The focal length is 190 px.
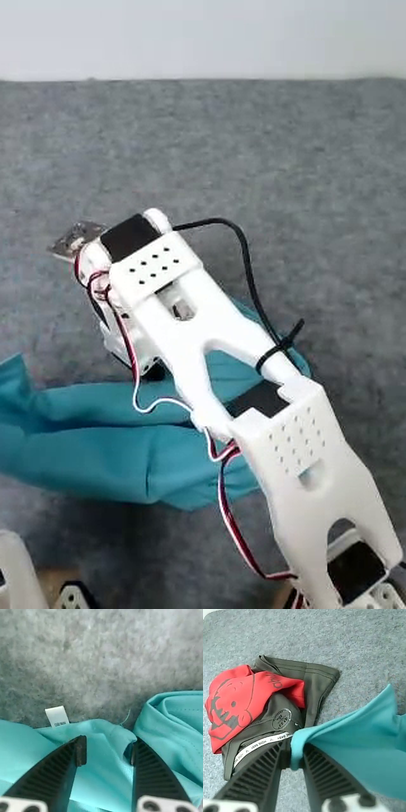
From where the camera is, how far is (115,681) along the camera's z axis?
118 mm

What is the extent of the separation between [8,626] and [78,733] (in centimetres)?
7.7

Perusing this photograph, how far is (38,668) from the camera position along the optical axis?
115mm

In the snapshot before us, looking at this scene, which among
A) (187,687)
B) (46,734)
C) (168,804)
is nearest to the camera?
(168,804)

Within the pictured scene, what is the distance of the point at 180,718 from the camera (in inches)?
4.76

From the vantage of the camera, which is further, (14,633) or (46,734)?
(46,734)

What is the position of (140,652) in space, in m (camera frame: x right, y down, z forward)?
(0.022, -0.032, 0.107)

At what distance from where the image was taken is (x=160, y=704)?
0.119 m

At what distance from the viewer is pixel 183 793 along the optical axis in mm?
81

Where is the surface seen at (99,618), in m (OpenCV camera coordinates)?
(-0.001, -0.047, 0.097)

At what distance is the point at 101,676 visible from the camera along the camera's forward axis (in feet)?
0.382

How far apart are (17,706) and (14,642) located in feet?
0.146

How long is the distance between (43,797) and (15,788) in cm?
1.3

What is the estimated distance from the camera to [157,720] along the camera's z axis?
11.9cm

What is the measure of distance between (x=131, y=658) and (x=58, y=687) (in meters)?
0.049

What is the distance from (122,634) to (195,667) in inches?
1.84

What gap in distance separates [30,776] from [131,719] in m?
0.075

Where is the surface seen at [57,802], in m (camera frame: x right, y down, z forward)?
(-0.018, 0.038, 0.079)

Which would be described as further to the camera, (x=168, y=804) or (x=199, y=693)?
(x=199, y=693)

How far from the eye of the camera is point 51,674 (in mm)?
117

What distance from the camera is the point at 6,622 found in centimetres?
10.1

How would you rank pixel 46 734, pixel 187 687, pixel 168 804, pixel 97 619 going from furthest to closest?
pixel 46 734 > pixel 187 687 > pixel 97 619 > pixel 168 804
